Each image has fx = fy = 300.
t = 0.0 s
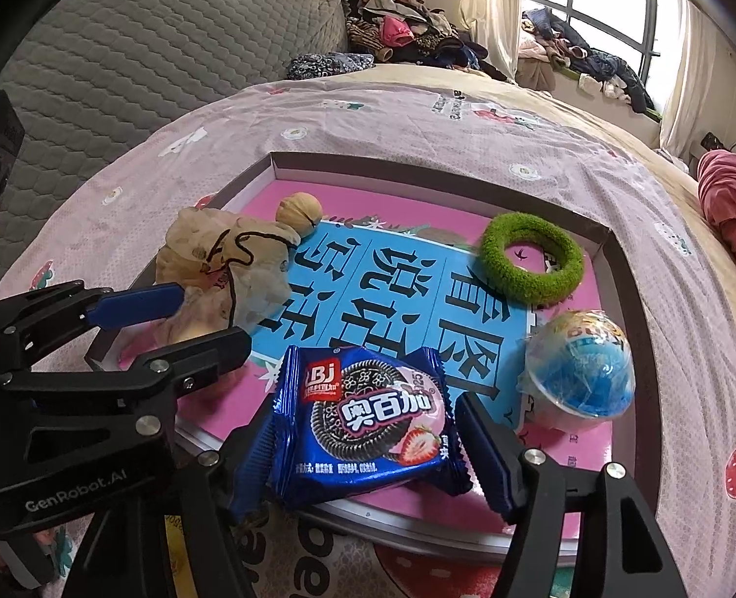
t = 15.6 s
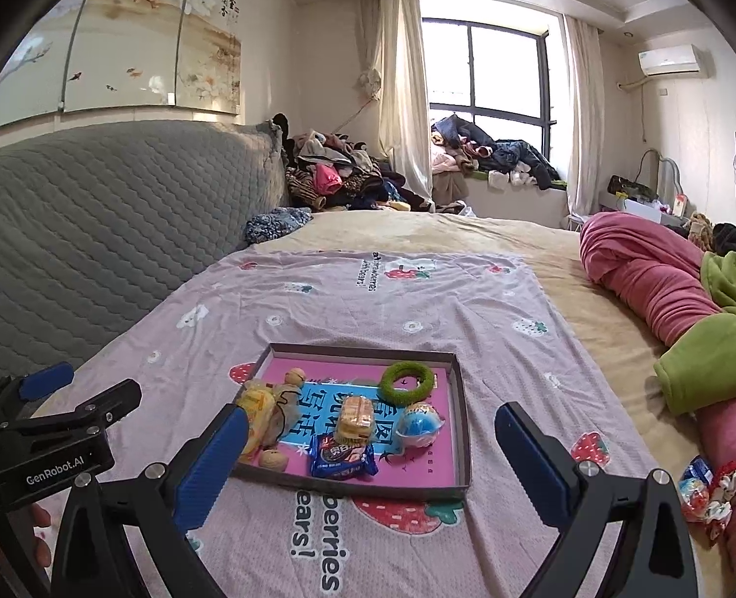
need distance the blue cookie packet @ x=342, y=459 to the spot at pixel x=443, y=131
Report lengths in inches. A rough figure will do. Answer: Roughly 116 in
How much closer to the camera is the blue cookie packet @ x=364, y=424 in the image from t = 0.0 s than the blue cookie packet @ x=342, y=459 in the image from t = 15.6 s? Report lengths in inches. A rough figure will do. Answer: 8 in
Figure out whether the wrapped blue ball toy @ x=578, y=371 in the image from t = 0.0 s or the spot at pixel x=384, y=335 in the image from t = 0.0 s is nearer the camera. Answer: The wrapped blue ball toy @ x=578, y=371 in the image from t = 0.0 s
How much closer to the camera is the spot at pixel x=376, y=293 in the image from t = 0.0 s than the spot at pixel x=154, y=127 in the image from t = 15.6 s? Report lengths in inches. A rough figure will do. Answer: 22 in
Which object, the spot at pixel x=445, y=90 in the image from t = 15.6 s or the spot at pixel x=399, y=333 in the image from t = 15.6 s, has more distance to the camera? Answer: The spot at pixel x=445, y=90 in the image from t = 15.6 s
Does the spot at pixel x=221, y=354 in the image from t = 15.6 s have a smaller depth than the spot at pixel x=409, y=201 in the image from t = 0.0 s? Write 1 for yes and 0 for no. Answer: 0
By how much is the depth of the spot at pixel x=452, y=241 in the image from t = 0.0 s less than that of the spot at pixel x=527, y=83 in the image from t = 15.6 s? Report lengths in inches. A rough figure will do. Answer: 88 in
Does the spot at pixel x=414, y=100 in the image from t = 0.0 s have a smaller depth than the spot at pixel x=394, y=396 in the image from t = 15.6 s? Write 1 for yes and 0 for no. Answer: 0
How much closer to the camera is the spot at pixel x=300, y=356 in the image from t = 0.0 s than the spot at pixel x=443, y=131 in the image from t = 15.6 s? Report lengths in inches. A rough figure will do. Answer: 94 in
